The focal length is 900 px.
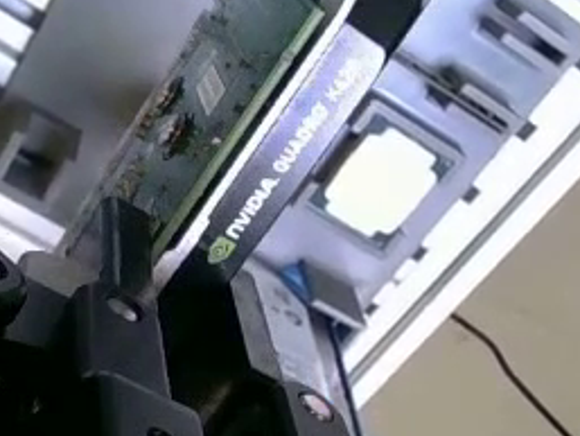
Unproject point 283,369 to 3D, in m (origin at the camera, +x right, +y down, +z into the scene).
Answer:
(-0.001, 0.021, 0.126)

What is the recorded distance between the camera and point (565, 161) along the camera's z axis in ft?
1.545

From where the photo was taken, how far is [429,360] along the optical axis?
1590 millimetres

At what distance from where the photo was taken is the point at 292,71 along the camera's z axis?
13.8 cm

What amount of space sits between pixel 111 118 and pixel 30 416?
32.4 centimetres

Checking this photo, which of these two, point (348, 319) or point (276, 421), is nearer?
point (276, 421)

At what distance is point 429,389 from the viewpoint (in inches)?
63.95

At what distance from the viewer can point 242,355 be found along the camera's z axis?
0.125 metres

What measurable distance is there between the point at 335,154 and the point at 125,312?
324 mm

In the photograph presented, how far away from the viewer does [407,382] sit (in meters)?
1.608

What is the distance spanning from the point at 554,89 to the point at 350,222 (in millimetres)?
110

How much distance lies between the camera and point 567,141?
47.1 cm

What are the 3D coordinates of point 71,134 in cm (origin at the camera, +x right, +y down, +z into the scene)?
(-10.1, -3.9, 40.8)

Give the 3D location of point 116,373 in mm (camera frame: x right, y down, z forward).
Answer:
(-19, 18, 98)

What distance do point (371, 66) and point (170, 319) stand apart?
0.050 m

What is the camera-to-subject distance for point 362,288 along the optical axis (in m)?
0.480

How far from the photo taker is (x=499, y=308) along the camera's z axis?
5.101ft

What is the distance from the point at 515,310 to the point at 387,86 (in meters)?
1.196

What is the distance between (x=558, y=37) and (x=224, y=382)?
32.4 centimetres
